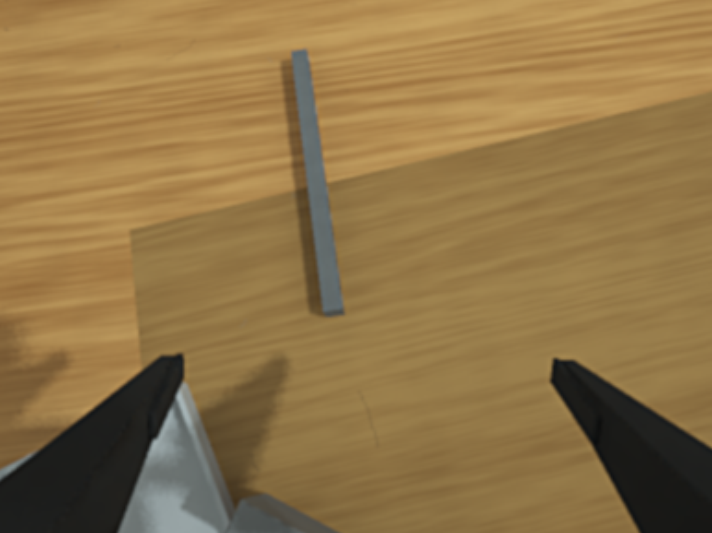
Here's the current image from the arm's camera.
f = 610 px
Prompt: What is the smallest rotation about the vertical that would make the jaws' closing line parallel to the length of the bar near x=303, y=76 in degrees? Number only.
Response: 82

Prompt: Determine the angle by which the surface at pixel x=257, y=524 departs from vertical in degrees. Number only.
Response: 89

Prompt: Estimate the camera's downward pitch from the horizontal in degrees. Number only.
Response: 72

